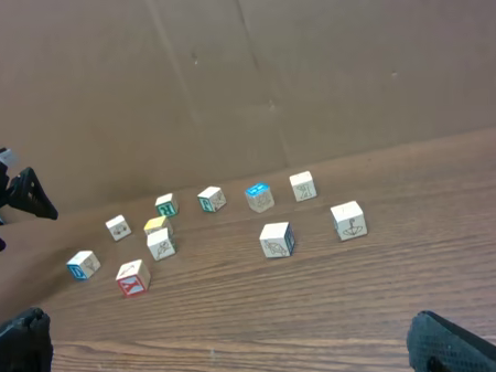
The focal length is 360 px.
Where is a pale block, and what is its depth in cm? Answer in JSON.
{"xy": [347, 214], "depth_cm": 39.5}
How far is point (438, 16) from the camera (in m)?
0.47
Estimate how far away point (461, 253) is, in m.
0.33
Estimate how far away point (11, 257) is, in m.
0.72
